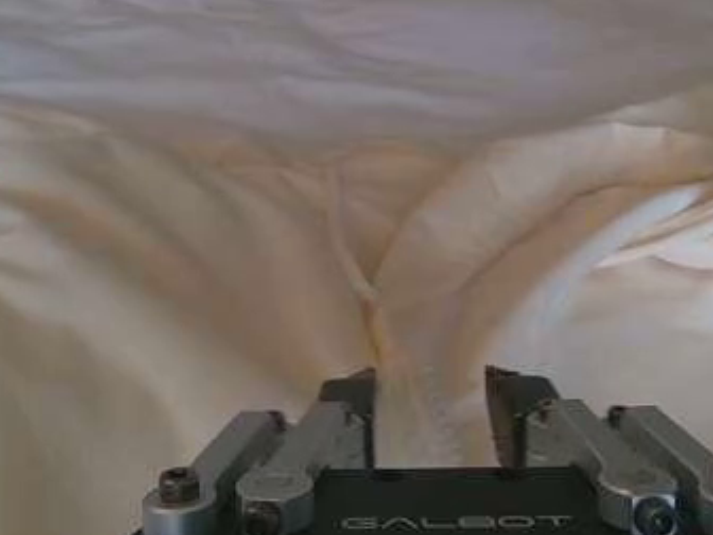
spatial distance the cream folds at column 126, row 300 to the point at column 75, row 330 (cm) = 1.8
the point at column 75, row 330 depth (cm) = 24.8
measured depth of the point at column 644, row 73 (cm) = 62.4
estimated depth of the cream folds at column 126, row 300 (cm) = 25.8
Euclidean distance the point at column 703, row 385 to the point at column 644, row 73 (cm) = 37.4
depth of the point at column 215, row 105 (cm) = 54.2
